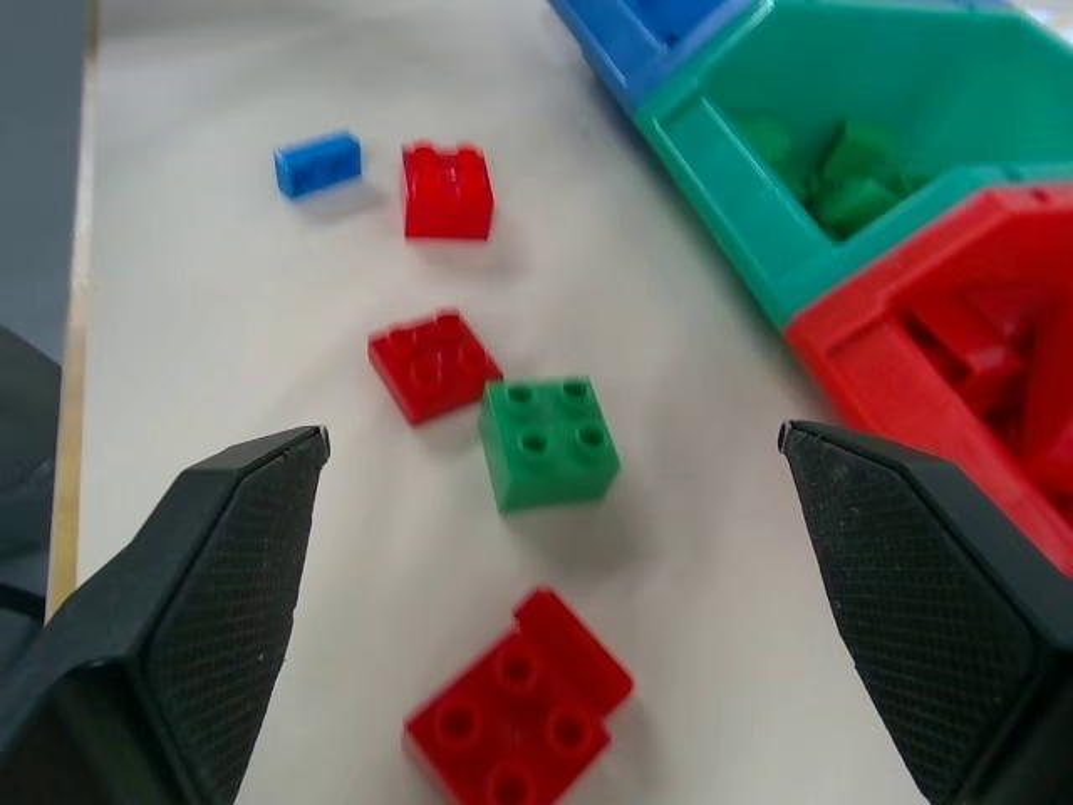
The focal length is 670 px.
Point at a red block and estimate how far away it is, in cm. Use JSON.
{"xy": [512, 733], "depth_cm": 13.3}
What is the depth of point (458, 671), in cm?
15.4
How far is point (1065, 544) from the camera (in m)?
0.159
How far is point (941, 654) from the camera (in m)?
0.067
